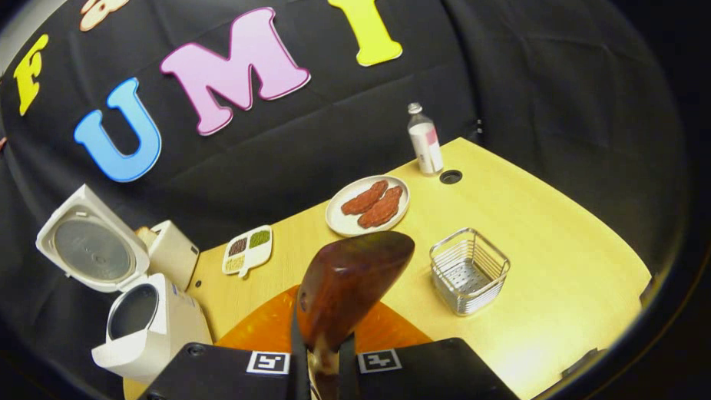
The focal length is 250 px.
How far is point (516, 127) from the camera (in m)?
0.688
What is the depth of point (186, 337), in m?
0.291
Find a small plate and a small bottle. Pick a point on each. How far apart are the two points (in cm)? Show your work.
Small plate: at (344, 224), depth ~ 56.3 cm
Small bottle: at (422, 130), depth ~ 51.7 cm
Difference across the image ~ 30.3 cm
Depth difference = 56.3 - 51.7 = 4.6 cm
Distance = sqrt(difference across the image**2 + depth difference**2) = sqrt(30.3**2 + 4.6**2) = 30.6 cm
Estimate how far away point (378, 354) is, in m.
0.064
